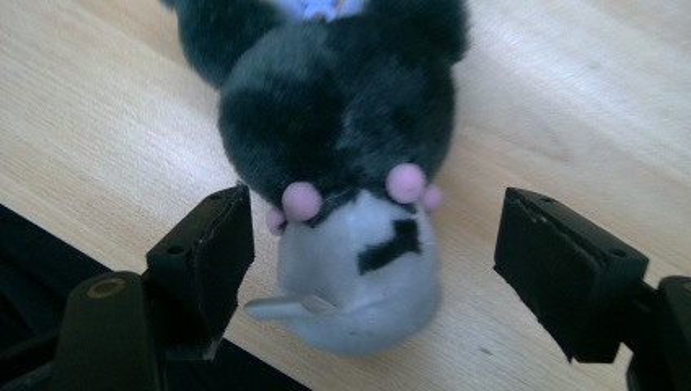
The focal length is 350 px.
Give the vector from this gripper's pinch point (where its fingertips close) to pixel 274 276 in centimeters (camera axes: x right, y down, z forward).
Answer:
(-3.8, 2.5, 3.5)

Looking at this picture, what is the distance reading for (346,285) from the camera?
0.08m

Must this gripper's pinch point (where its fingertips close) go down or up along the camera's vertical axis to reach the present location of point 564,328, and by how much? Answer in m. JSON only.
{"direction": "down", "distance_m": 0.020}

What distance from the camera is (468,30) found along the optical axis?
12.9cm

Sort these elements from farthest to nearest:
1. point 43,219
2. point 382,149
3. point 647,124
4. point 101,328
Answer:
point 43,219 > point 647,124 > point 382,149 > point 101,328

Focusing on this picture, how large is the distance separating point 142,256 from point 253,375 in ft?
0.23

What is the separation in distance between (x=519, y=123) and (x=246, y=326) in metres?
0.14

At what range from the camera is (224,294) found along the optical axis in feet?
0.26

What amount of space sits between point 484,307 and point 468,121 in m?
0.07

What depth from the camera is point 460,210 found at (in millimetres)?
136

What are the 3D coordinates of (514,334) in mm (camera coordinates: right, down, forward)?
(68, 55, 140)

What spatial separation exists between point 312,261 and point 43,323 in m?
0.16

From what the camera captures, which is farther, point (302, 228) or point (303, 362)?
point (303, 362)

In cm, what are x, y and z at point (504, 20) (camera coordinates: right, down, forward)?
(5.8, -6.4, 12.7)

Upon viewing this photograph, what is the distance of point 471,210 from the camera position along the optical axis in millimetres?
136

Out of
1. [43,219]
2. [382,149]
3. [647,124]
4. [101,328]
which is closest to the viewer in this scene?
[101,328]

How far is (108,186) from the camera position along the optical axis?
0.491ft

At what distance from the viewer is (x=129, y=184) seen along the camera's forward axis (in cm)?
14.9

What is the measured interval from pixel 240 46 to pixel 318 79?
0.04m

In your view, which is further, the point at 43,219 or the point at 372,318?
the point at 43,219

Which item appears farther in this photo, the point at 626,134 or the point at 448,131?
the point at 626,134

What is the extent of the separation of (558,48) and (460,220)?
71 millimetres

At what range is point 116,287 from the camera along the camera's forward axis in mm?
65

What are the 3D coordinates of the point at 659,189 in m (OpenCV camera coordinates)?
(0.116, -0.002, 0.129)

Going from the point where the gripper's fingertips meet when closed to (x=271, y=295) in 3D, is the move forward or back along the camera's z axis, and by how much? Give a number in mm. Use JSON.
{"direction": "forward", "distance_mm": 35}

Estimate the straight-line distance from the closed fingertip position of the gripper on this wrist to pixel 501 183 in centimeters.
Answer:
5.7

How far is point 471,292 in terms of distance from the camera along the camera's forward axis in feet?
0.46
